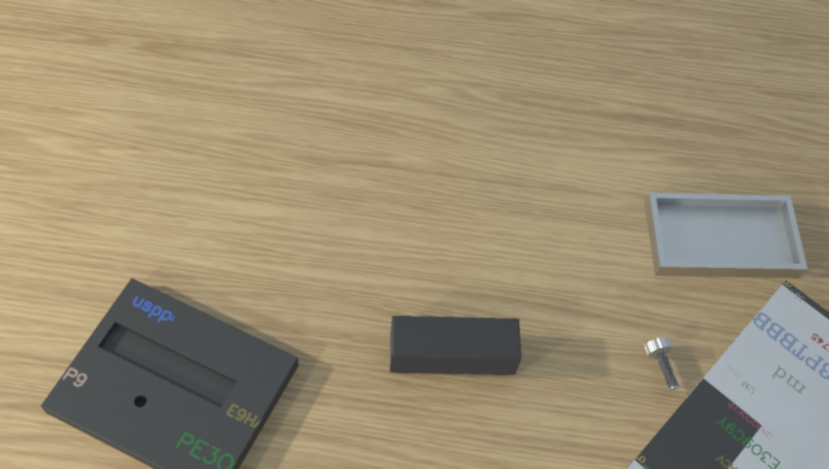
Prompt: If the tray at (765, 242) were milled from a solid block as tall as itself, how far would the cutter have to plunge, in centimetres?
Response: ~0.8 cm

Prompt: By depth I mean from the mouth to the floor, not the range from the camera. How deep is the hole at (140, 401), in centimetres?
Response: ~0.8 cm

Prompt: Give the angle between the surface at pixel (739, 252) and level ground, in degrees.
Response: ~0 degrees

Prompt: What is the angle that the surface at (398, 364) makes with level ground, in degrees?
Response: ~90 degrees

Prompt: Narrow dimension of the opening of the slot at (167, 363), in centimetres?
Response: ~1.6 cm

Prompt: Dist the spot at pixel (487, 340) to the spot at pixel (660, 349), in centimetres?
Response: ~9.6 cm

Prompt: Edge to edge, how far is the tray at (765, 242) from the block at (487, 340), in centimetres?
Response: ~9.3 cm

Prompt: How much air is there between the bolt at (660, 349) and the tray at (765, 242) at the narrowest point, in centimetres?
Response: ~4.3 cm

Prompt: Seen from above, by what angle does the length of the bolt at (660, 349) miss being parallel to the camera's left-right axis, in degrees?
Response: ~76 degrees

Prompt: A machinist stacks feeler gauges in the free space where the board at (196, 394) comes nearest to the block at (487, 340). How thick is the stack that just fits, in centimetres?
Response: ~4.8 cm

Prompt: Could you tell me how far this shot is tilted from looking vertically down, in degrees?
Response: ~30 degrees

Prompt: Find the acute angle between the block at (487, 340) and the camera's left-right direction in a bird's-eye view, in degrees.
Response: ~0 degrees

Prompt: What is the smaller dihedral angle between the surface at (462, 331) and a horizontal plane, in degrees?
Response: ~0 degrees

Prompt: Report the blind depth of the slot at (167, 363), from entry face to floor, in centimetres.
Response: ~0.5 cm

